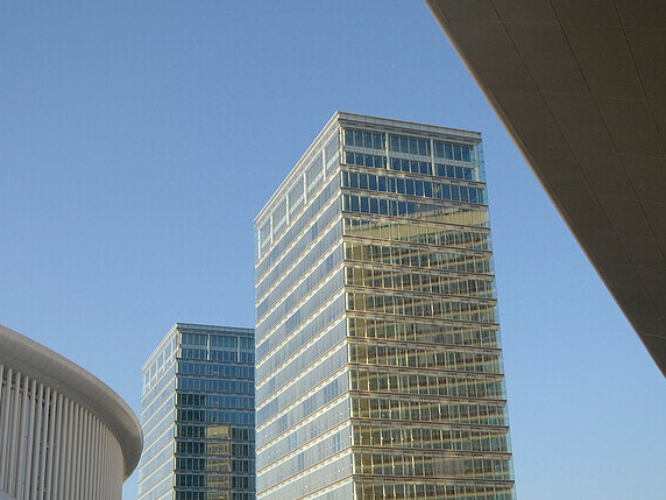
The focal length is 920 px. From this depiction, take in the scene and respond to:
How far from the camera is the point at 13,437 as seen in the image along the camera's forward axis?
108 ft

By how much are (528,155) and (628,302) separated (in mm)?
7959

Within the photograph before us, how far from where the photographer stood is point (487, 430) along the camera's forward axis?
80.7m

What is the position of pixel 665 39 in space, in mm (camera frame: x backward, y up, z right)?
(-11323, 2526, 3973)

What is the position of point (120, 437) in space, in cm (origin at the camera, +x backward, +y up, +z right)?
(-4919, -1013, -1149)

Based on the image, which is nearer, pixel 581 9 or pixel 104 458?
pixel 581 9

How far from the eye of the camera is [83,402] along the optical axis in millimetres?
39719

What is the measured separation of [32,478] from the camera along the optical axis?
33687mm

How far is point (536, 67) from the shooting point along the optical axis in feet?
40.9

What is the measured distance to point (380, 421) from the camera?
253 ft

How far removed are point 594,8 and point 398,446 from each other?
226 ft

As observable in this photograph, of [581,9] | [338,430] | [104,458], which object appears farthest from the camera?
[338,430]

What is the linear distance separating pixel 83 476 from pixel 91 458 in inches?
57.1

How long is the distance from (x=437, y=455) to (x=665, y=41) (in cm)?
6968

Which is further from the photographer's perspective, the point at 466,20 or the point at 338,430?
the point at 338,430

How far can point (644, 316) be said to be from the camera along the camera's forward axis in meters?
22.5

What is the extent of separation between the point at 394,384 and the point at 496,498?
1287 centimetres

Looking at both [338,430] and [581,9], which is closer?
[581,9]

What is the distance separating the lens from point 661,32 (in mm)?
11169

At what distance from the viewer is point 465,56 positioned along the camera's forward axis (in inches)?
488

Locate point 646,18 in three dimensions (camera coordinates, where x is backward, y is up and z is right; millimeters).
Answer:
(-11007, 2703, 3649)

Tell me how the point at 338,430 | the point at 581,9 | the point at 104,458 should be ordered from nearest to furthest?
the point at 581,9, the point at 104,458, the point at 338,430

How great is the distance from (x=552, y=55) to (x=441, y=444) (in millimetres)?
69599
